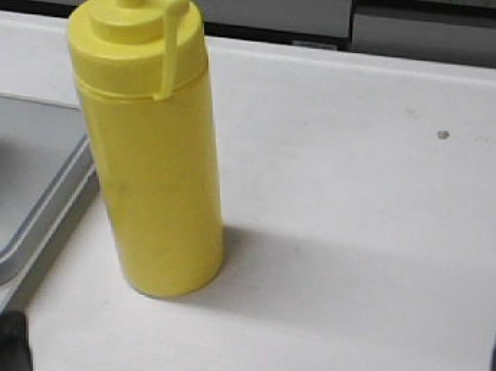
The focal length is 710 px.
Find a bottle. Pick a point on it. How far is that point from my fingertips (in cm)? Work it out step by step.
Where the fingertips would meet: pixel (281, 361), depth ≈ 11.7 cm
Bottle: pixel (138, 51), depth ≈ 29.5 cm
Forward = object depth − fingertip depth = 29.5 − 11.7 = 17.8 cm
Right of the fingertips ≈ -5.5 cm
Down from the fingertips ≈ -8.1 cm
Straight-line distance = √(forward² + right² + down²) = √(17.8² + (-5.5)² + (-8.1)²) = 20.3 cm
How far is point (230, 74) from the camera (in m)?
0.57
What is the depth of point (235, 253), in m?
0.43
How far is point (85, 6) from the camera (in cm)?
32.3
